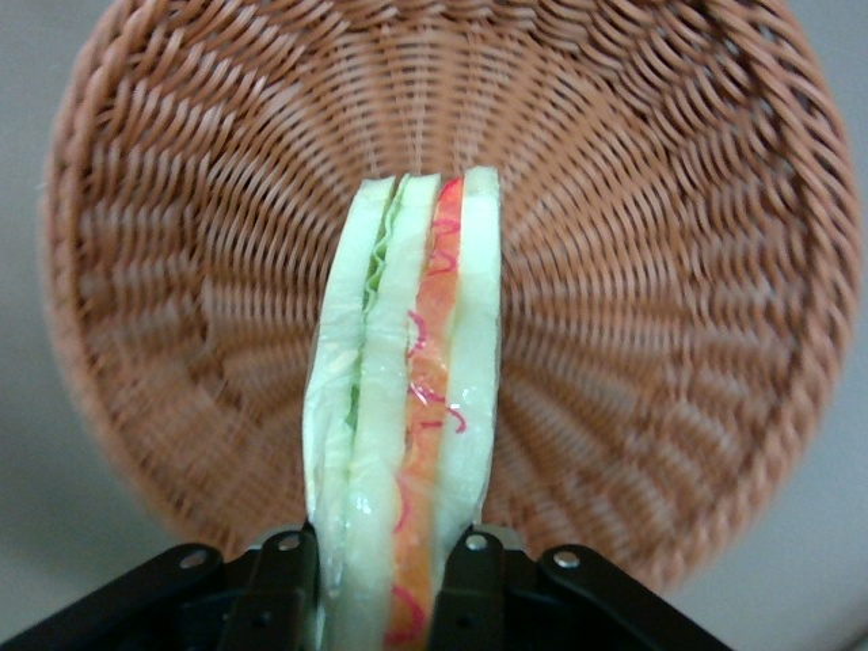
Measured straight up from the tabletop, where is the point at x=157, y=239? Its height is 2.5 cm.
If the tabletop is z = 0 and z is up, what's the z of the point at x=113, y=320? It's 4.1 cm up.
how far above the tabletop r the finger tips The tips are 9.6 cm up.
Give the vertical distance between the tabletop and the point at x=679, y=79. It's 3.3 cm up.
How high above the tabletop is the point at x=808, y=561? Its height is 0.0 cm.
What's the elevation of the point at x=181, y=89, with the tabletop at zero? It's 3.4 cm up.
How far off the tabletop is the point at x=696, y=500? Its height is 4.9 cm.
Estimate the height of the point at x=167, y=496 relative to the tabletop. It's 5.0 cm up.
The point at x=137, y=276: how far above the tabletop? It's 3.2 cm up.
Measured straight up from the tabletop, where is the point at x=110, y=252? It's 4.1 cm up.
